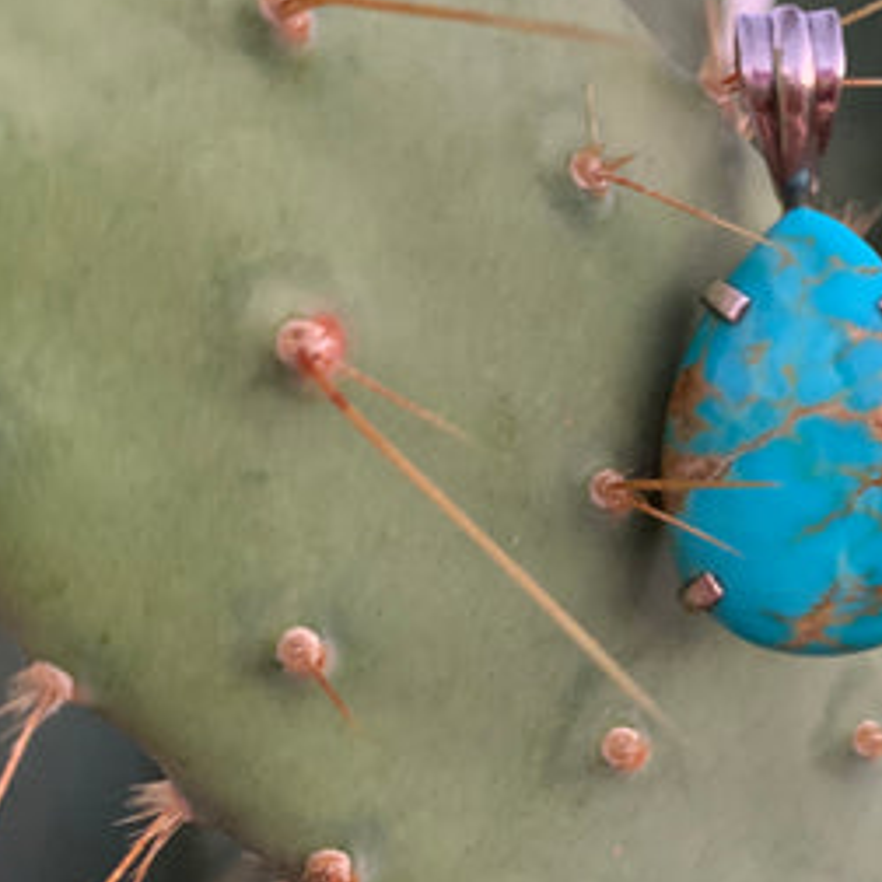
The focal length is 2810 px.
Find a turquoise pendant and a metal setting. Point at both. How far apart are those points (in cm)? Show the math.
Turquoise pendant: at (817, 411), depth ≈ 12.6 cm
Metal setting: at (792, 89), depth ≈ 13.4 cm
Offset in the image plane ≈ 1.5 cm
Depth offset = 13.4 - 12.6 = 0.8 cm
Straight-line distance = √(offset in the image plane² + depth offset²) = √(1.5² + 0.8²) = 1.7 cm
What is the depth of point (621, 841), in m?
0.140
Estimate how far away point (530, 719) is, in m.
0.134
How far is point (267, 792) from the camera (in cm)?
12.6
